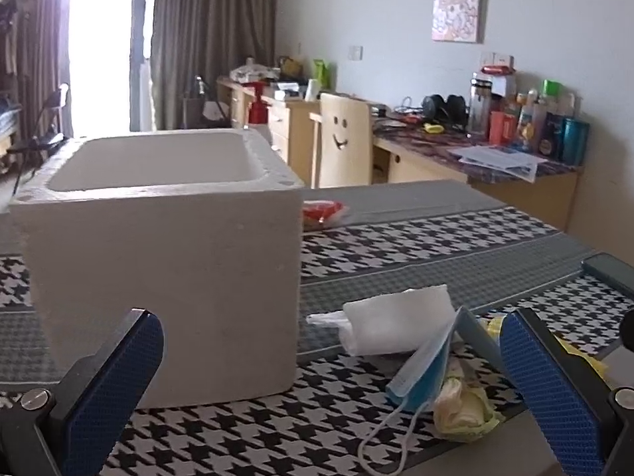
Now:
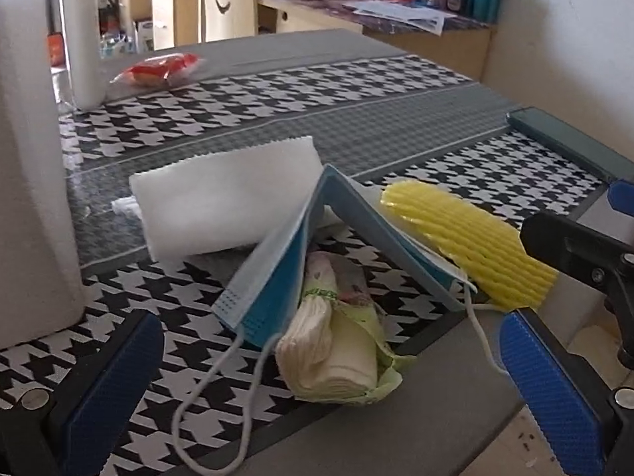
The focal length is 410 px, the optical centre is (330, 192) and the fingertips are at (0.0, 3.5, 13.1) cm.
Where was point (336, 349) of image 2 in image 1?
[464, 406]
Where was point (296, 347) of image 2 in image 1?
[445, 401]
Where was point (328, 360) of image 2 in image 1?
[459, 412]
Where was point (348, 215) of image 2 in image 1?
[468, 337]
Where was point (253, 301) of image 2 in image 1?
[414, 384]
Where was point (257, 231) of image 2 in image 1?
[416, 344]
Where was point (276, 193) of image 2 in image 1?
[427, 322]
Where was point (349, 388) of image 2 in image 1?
[471, 426]
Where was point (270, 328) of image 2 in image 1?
[421, 400]
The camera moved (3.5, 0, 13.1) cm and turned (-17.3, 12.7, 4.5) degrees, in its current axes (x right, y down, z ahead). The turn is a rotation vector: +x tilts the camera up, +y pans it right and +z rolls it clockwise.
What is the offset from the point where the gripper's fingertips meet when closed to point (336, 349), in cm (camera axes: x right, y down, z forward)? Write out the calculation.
Same point in image 1: (464, 406)
Lens distortion: too large to triangulate
Depth by eye ≈ 14.0 cm
Right of the camera ≈ 0.2 cm
Down from the camera ≈ 5.6 cm
Offset = (right, down, depth) - fingertips = (0.2, 5.6, 14.0) - (0.0, 3.5, 13.1) = (0.2, 2.1, 0.9) cm
Between the fingers? no
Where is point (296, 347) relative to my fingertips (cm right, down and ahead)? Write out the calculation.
Same point in image 1: (445, 401)
Lens distortion: too large to triangulate
Depth by eye ≈ 13.0 cm
Right of the camera ≈ -1.1 cm
Down from the camera ≈ 5.2 cm
Offset = (right, down, depth) - fingertips = (-1.1, 5.2, 13.0) - (0.0, 3.5, 13.1) = (-1.1, 1.7, -0.1) cm
Between the fingers? maybe
